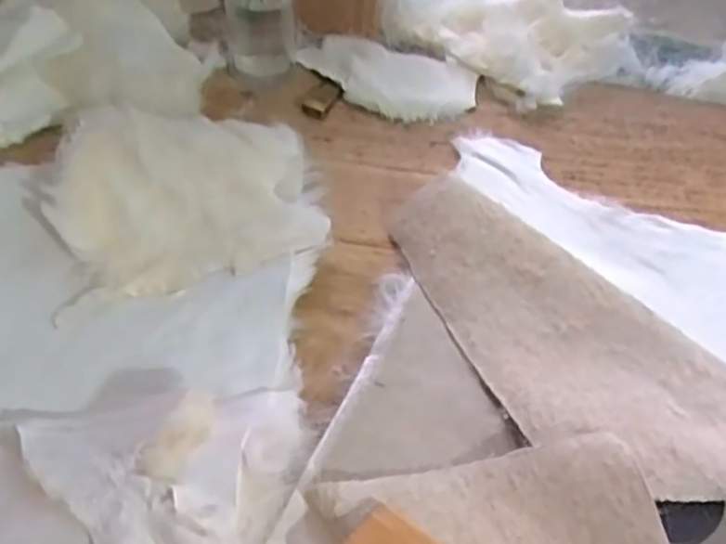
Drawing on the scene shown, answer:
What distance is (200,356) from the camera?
47.3 centimetres

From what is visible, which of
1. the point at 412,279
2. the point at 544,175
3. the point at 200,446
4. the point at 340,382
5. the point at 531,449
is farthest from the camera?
the point at 544,175

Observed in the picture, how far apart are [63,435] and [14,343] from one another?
0.091m

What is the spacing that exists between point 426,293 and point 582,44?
382mm

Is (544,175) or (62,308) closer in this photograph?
(62,308)

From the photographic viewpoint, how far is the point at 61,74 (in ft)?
2.034

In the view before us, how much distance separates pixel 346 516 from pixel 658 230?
347 mm

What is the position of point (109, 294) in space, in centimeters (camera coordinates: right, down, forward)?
(-16.9, 1.5, 49.0)

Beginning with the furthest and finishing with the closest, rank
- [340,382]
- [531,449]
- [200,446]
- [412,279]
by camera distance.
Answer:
[412,279] > [340,382] > [531,449] > [200,446]

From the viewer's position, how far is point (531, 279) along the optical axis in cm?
50.4

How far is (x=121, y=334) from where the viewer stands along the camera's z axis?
476 mm

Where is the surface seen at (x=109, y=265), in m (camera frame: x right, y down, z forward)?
(-0.171, -0.004, 0.496)

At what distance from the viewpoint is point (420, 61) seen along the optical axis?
2.309 ft

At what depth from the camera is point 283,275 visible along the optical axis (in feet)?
1.647

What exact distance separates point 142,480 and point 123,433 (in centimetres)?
4.8

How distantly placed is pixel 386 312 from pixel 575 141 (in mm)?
281

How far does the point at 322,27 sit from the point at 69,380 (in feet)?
1.400

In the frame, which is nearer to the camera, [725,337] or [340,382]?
[340,382]

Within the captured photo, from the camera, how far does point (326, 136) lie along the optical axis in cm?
63.8

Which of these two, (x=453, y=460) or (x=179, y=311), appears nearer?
(x=453, y=460)

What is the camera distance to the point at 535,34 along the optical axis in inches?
28.44

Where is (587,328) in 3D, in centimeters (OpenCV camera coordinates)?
(14.9, 3.7, 49.0)

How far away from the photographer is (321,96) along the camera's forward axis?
0.671m
